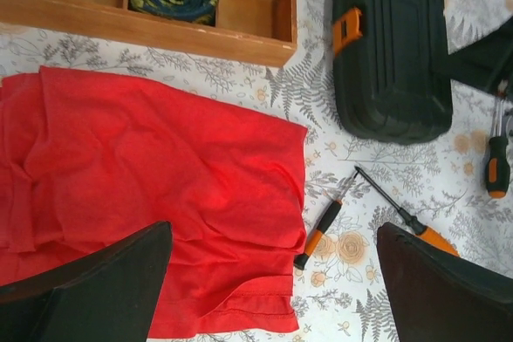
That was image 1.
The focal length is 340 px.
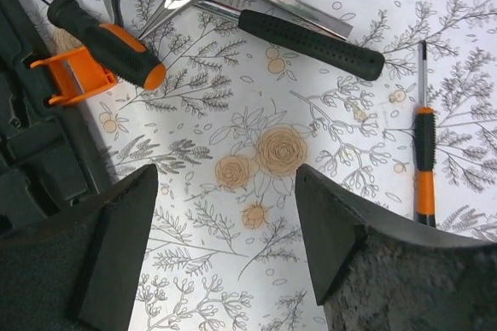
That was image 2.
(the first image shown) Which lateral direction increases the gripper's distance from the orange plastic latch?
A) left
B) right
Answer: A
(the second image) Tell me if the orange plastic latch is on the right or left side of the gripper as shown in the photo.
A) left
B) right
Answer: A
